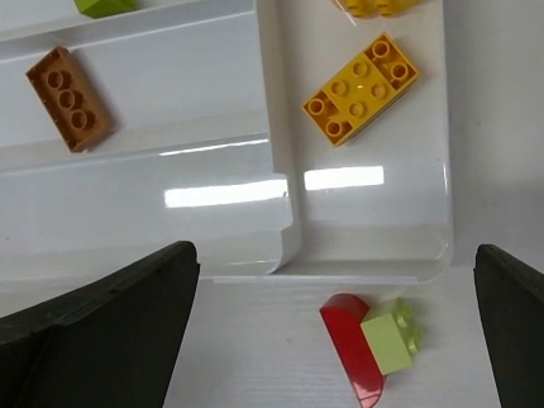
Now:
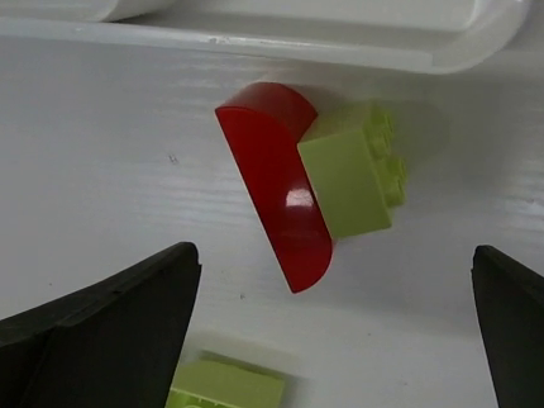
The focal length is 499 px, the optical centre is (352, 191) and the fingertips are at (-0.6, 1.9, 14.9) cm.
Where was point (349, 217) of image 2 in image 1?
[390, 361]
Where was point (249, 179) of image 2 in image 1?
[337, 345]
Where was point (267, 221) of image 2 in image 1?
[348, 368]
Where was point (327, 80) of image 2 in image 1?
[372, 291]
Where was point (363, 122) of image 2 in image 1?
[392, 310]
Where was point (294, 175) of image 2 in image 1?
[360, 341]
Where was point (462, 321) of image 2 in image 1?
out of view
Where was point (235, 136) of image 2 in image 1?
[329, 321]
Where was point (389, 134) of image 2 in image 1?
[406, 316]
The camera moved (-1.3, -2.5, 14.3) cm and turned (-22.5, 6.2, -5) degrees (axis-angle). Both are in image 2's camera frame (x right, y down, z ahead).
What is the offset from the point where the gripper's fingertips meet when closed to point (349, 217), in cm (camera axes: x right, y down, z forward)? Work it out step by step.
In image 1: (390, 361)
Lens distortion: small
Corrected for the turn = (390, 361) rotated by (22.5, -6.2, 5) degrees = (329, 159)
Parallax in y = 159 − 217 = -58 px
Pixels from centre = 159 − 191 = -32 px
Depth = (focal length × move down − pixels from centre × move ahead) / parallax = (499 × (-2.5) − (-32) × 14.3) / (-58) = (-1247.5 − (-457.6)) / (-58) = -789.9 / (-58) = 13.6 cm
Right of the camera = (x − centre x) × depth / focal length = (349 − 352) × 13.6 / 499 = -0.1 cm
Down from the camera = (y − centre y) × depth / focal length = (217 − 191) × 13.6 / 499 = 0.7 cm
Offset = (right, down, depth) − fingertips = (-0.1, 0.7, 13.6) − (-0.6, 1.9, 14.9) = (0.5, -1.2, -1.3) cm
Between the fingers? maybe
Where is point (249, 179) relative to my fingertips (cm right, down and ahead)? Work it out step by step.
In image 1: (337, 345)
Lens distortion: small
Corrected for the turn = (337, 345) rotated by (22.5, -6.2, 5) degrees = (279, 141)
Parallax in y = 141 − 179 = -38 px
Pixels from centre = 141 − 191 = -50 px
Depth = (focal length × move down − pixels from centre × move ahead) / parallax = (499 × (-2.5) − (-50) × 14.3) / (-38) = (-1247.5 − (-715)) / (-38) = -532.5 / (-38) = 14.0 cm
Right of the camera = (x − centre x) × depth / focal length = (249 − 352) × 14.0 / 499 = -2.9 cm
Down from the camera = (y − centre y) × depth / focal length = (179 − 191) × 14.0 / 499 = -0.3 cm
Offset = (right, down, depth) − fingertips = (-2.9, -0.3, 14.0) − (-0.6, 1.9, 14.9) = (-2.3, -2.2, -0.9) cm
Between the fingers? no
